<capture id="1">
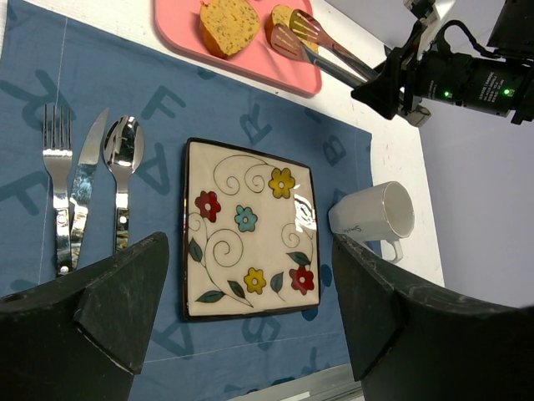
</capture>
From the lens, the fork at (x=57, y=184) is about 31 cm away.
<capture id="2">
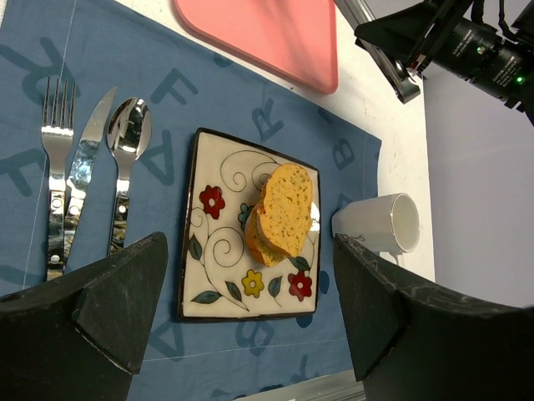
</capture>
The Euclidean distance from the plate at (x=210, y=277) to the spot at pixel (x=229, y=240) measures 5 cm.
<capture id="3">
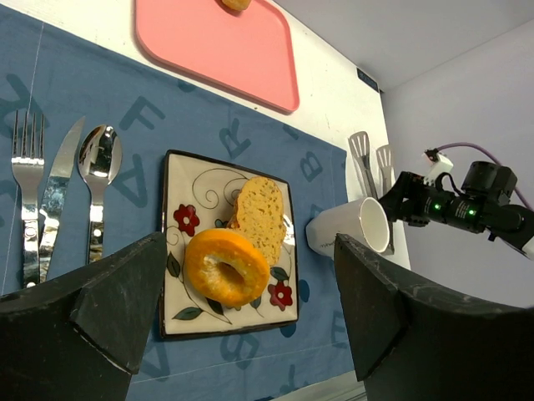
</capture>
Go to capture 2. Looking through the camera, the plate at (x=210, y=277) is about 36 cm away.
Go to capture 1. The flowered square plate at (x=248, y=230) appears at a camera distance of 43 cm.
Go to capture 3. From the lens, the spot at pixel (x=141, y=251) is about 12 cm away.
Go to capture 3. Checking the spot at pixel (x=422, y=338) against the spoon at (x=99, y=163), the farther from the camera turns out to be the spoon at (x=99, y=163).
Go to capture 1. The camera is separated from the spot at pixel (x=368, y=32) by 78 cm.
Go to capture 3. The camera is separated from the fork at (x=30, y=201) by 29 cm.
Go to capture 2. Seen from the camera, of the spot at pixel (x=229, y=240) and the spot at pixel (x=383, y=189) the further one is the spot at pixel (x=383, y=189).
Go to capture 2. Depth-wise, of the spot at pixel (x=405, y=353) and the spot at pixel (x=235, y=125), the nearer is the spot at pixel (x=405, y=353).
